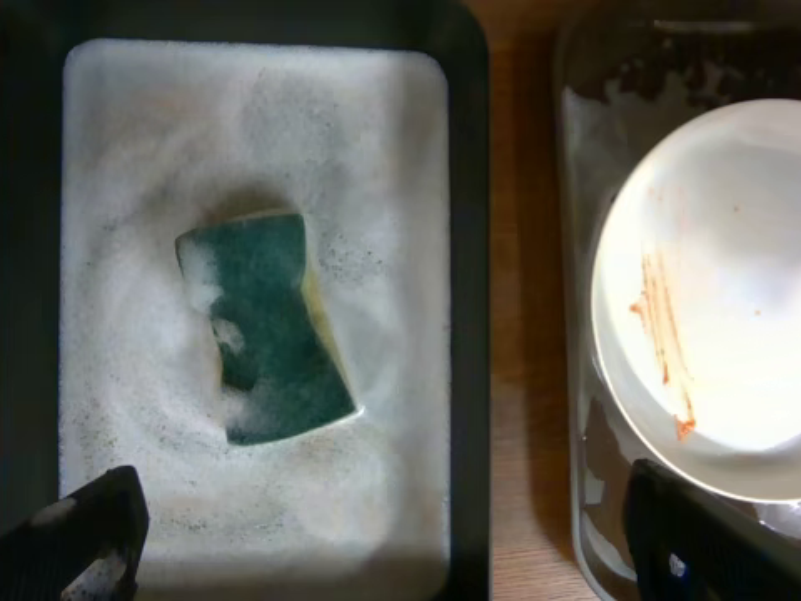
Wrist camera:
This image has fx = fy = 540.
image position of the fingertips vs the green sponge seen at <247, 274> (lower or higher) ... Lower.
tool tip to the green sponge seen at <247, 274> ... 5.4 inches.
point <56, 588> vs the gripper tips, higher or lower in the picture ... Lower.
